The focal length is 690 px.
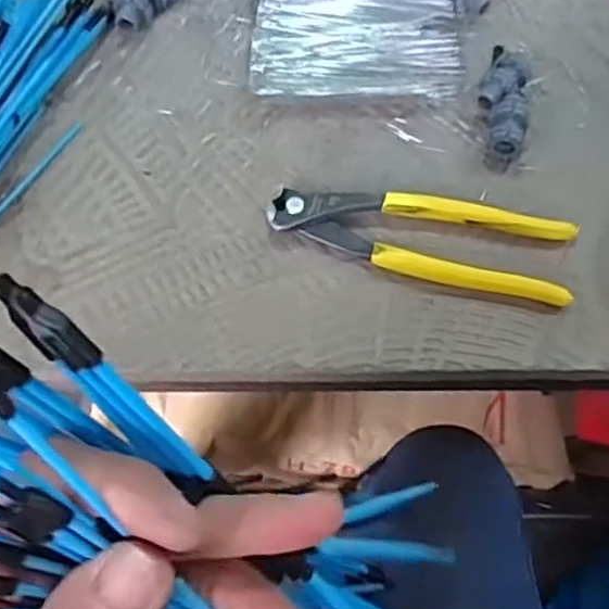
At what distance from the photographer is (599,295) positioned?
1.205 feet

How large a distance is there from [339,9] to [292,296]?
201 mm

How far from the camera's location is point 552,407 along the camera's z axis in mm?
915

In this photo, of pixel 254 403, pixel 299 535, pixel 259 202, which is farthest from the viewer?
pixel 254 403

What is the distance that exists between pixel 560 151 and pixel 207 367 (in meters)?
0.242

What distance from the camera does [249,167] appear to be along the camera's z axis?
40.7cm

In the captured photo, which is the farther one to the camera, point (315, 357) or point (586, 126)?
point (586, 126)

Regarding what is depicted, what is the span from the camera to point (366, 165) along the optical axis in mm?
410

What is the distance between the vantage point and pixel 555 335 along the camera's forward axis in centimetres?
35.8

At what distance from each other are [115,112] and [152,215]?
0.259ft

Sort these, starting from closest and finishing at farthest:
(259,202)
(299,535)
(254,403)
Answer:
(299,535) < (259,202) < (254,403)

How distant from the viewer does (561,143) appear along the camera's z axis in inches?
16.06

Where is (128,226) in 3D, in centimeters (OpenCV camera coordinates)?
(-9.9, -4.4, 39.5)

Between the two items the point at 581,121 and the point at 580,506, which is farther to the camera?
the point at 580,506

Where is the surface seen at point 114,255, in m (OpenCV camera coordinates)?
(-0.104, -0.027, 0.387)

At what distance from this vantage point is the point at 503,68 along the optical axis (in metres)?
0.409

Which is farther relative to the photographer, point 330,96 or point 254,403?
point 254,403

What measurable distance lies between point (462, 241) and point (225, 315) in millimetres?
137

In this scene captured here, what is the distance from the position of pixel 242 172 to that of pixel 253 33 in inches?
3.77

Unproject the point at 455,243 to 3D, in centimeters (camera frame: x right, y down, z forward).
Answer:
(8.4, -3.4, 38.2)

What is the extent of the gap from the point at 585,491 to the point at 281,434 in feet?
1.393

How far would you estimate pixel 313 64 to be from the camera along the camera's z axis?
16.88 inches

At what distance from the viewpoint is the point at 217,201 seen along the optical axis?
0.399 meters
